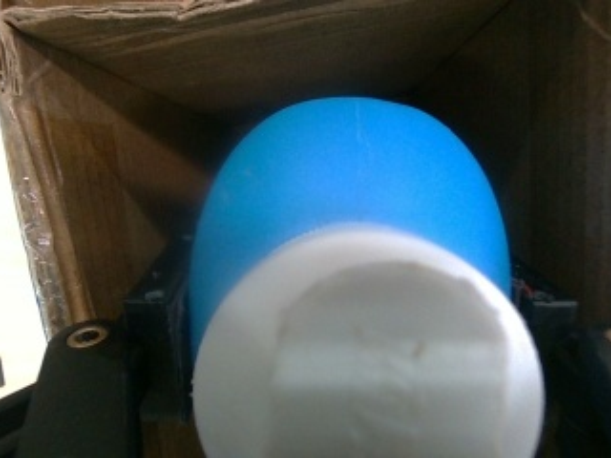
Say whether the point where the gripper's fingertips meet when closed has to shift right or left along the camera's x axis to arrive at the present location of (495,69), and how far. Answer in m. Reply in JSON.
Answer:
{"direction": "right", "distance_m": 0.041}

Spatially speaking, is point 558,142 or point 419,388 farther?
point 558,142

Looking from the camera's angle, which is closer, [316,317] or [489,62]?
[316,317]

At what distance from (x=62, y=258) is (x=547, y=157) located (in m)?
0.095

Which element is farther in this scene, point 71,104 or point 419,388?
point 71,104

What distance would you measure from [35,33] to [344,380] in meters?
0.072

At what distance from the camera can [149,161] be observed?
0.364 feet

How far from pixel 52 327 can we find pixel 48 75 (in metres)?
0.044

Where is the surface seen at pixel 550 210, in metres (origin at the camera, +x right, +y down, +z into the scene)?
(0.050, -0.004, 0.086)

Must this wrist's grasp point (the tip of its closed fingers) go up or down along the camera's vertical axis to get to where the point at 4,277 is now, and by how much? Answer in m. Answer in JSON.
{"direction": "down", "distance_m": 0.025}

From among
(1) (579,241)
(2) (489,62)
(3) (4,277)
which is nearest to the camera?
(1) (579,241)

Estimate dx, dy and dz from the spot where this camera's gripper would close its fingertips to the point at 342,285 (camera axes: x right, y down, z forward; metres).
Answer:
(0.000, 0.000, -0.058)

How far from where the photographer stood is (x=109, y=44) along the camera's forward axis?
75mm

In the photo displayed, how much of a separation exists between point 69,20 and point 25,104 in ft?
0.051

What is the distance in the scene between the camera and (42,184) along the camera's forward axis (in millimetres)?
68

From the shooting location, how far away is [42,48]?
0.228 feet

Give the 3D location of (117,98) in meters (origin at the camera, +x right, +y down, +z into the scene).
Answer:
(-0.044, -0.031, 0.095)

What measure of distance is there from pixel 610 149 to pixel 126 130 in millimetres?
98

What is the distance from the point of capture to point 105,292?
2.99 inches

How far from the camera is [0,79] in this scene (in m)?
0.064

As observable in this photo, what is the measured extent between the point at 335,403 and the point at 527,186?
6.1cm

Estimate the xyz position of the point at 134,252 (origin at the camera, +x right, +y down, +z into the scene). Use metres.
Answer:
(-0.039, 0.005, 0.092)

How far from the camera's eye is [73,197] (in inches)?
3.00

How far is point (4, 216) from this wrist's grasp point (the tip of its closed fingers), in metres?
0.247

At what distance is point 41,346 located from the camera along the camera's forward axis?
270 mm

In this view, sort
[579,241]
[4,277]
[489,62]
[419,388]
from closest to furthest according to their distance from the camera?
[419,388]
[579,241]
[489,62]
[4,277]

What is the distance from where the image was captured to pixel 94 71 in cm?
8.5
